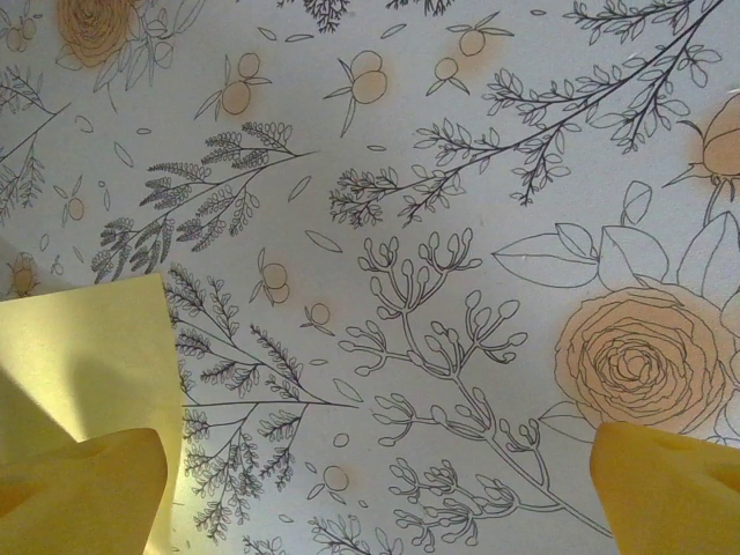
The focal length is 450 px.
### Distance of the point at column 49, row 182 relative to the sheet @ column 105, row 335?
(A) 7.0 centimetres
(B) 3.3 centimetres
(A) 7.0 centimetres

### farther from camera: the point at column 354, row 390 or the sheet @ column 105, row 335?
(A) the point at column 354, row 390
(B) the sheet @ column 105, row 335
(B) the sheet @ column 105, row 335

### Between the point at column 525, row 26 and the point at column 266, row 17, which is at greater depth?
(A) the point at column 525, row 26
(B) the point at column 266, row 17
(B) the point at column 266, row 17

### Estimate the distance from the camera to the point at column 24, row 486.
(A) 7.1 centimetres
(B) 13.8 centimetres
(A) 7.1 centimetres

